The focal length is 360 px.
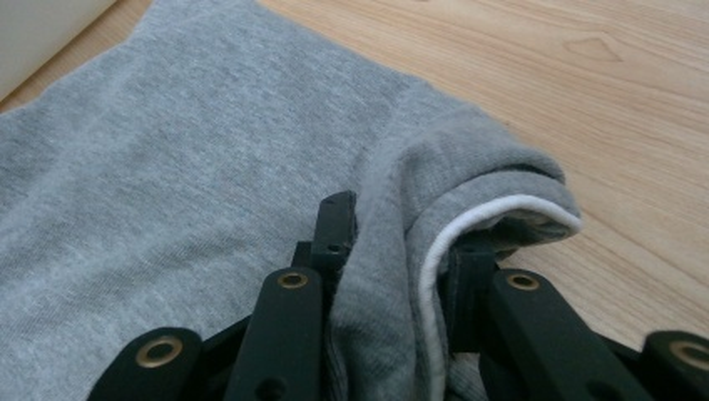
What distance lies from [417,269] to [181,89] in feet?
0.377

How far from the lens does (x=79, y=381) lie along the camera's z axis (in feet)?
0.292

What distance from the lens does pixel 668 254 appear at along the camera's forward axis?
111 mm

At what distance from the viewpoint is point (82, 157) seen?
13.1cm

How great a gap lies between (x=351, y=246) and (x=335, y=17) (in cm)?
13.8

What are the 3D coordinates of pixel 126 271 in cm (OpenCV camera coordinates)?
(-6.3, 2.0, 10.0)

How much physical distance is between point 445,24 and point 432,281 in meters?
0.133

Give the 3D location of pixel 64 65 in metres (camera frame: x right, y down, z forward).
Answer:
(-0.154, -0.072, 0.193)

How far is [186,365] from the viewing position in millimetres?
54

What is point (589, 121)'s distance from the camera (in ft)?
0.435

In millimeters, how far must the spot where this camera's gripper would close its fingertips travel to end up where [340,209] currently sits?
27

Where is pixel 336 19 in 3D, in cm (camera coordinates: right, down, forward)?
(-0.8, -8.7, 17.4)

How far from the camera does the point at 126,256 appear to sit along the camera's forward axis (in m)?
0.103

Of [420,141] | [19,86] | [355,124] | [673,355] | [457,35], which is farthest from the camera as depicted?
[19,86]

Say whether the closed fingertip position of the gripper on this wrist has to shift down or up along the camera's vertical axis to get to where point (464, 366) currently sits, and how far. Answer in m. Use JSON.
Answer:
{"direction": "down", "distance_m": 0.029}

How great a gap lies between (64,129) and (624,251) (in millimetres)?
206

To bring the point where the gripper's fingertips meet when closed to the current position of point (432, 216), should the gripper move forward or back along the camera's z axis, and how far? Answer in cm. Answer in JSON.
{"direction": "back", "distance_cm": 3.5}

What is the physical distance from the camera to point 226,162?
118 mm

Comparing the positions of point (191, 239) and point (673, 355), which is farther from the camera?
point (191, 239)

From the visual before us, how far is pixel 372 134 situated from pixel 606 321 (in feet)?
0.293

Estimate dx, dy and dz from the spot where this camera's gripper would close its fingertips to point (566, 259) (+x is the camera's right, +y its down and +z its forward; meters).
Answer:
(0.059, 0.013, 0.003)

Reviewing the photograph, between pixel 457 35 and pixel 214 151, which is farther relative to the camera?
pixel 457 35

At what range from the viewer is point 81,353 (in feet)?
0.301

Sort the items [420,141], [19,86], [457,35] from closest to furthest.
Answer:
[420,141]
[457,35]
[19,86]

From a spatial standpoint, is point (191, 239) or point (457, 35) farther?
point (457, 35)

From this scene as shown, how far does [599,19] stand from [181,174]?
0.175 meters

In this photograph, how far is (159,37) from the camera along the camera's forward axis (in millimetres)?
148
